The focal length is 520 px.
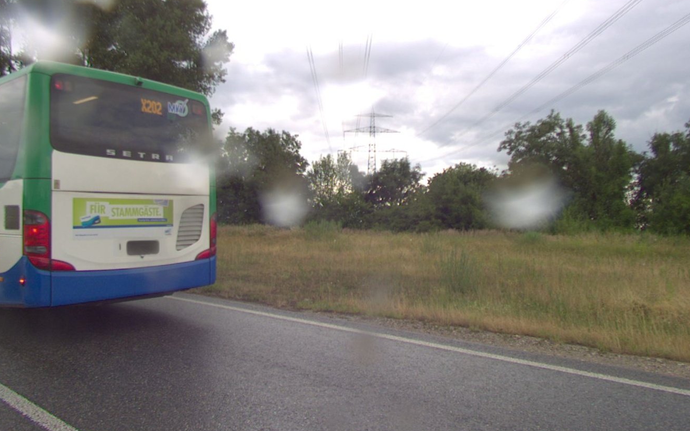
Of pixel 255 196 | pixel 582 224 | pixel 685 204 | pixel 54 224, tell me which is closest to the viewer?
pixel 54 224

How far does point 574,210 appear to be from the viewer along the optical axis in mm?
35698

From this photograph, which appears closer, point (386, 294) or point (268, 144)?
point (268, 144)

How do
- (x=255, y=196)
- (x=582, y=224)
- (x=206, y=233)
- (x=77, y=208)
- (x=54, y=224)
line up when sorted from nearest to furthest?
1. (x=77, y=208)
2. (x=54, y=224)
3. (x=206, y=233)
4. (x=255, y=196)
5. (x=582, y=224)

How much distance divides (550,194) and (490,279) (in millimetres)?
30702

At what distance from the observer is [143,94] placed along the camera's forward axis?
6.92 m

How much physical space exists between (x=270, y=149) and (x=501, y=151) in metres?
37.7

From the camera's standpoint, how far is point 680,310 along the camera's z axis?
7.85m

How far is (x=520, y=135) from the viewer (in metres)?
43.3

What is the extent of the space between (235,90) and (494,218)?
1490 inches

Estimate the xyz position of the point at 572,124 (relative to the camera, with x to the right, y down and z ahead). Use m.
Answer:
(18.39, -7.19, 42.72)

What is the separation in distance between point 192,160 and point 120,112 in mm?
877

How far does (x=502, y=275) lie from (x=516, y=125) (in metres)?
31.1

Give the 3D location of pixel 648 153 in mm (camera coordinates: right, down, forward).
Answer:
(23965, -4773, 41957)

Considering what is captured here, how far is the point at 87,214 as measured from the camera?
4.72 m

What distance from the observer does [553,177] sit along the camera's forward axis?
131 feet

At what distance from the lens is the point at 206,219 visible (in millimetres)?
5640

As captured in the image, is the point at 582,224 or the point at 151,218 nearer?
the point at 151,218

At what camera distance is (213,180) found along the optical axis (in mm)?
5717

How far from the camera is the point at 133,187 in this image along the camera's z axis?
4929 mm

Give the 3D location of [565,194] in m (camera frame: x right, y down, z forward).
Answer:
(17.22, -1.61, 41.39)

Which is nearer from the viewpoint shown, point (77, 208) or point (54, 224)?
point (77, 208)

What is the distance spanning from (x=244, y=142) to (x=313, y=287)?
21.2 ft
